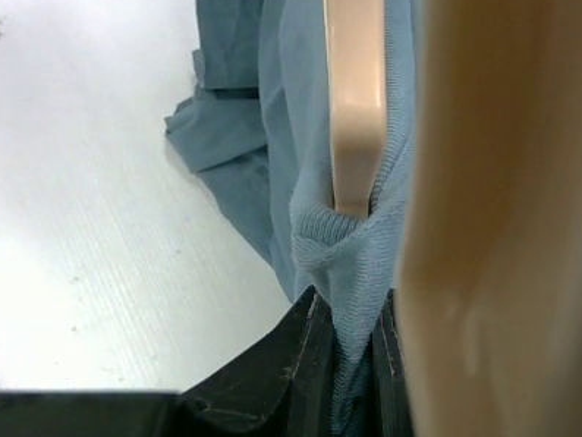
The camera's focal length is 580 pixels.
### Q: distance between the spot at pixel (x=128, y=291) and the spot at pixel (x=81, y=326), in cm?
around 3.9cm

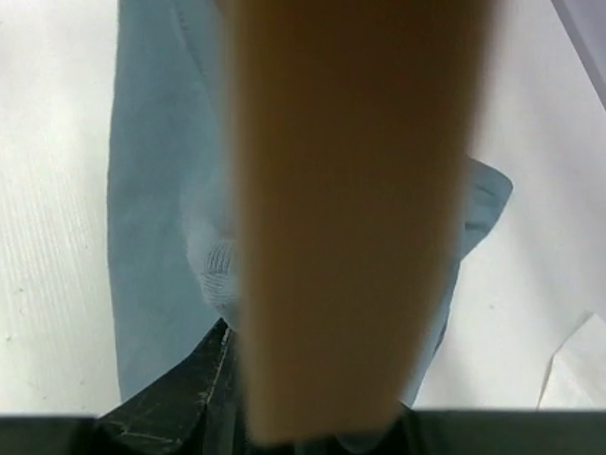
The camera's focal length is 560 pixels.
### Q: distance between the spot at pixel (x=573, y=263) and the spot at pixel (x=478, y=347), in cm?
around 13.4cm

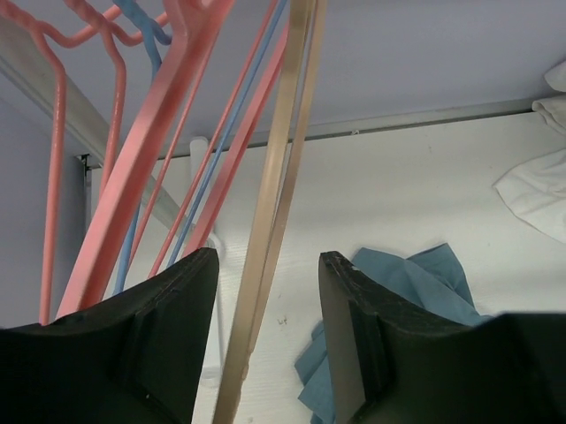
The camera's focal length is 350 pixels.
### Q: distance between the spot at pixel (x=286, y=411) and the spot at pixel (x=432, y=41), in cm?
around 53.7cm

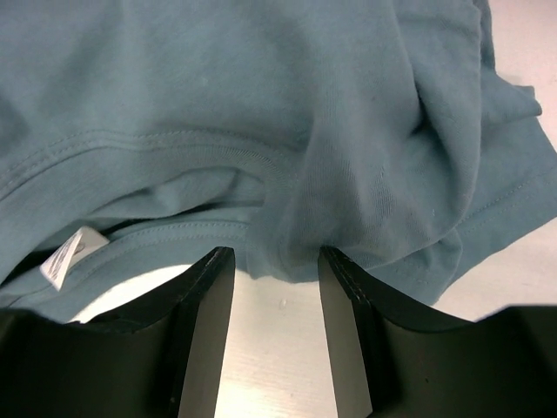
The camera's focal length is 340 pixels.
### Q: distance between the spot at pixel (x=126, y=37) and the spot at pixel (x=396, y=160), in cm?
around 10.5cm

